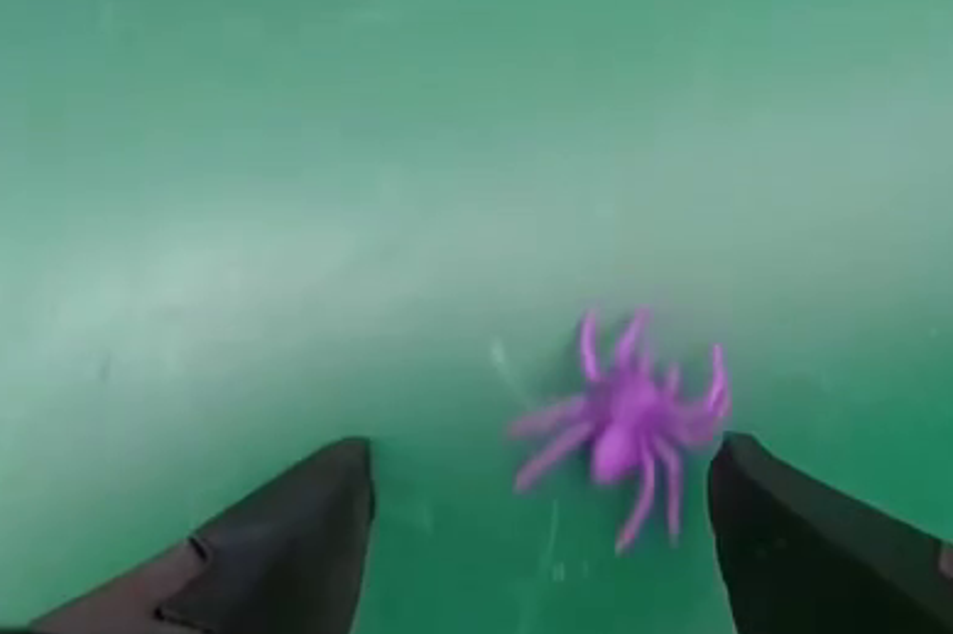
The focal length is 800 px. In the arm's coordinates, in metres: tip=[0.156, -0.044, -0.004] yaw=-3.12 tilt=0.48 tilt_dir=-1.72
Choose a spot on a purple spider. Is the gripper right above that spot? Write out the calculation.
Purple spider: pixel (628, 412)
Spot straight below the gripper: (536, 470)
Error right in the image ≈ 0.014 m
Error up in the image ≈ 0.008 m
Image right, in the arm's axes = (cos(yaw), sin(yaw)) = (cos(-3.12), sin(-3.12)) = (-1.000, -0.022)
Image up, in the arm's axes = (-sin(yaw), cos(yaw)) = (0.022, -1.000)
Move = error right · image right + error up · image up = 0.014 · (-1.000, -0.022) + 0.008 · (0.022, -1.000) = (-0.014, -0.008) m
Target = tip + move = (0.156, -0.044) + (-0.014, -0.008) = (0.142, -0.052) m
Distance to move = √((-0.014)² + (-0.008)²) = 0.016 m
Lined up (within 0.02 m)? 0.016 < 0.02, so yes
